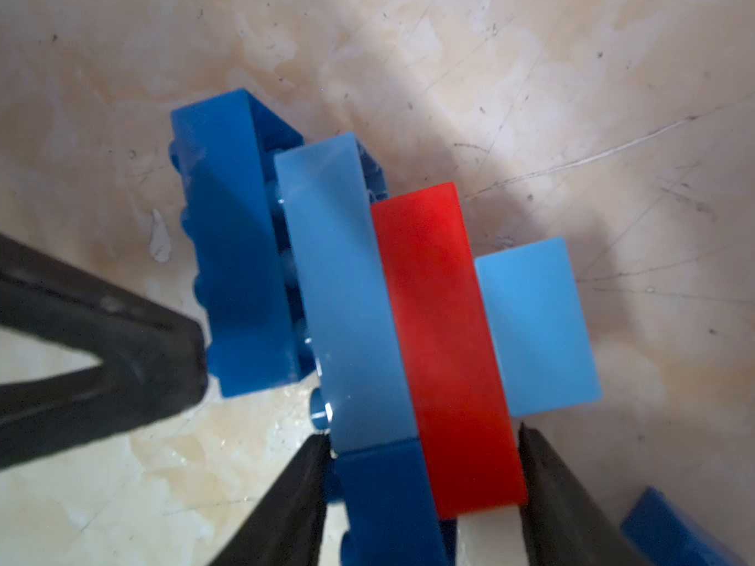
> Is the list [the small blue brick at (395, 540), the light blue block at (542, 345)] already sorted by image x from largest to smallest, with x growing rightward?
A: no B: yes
A
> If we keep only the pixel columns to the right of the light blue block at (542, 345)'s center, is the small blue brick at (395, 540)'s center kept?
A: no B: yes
A
